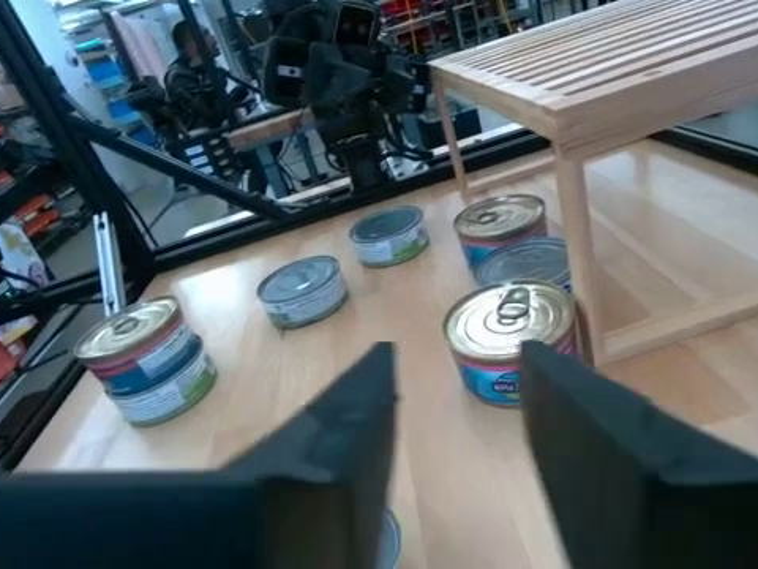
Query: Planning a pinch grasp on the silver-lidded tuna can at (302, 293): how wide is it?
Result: 76 mm
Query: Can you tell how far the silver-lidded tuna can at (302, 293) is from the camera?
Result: 469 mm
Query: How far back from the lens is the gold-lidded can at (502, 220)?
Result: 449 mm
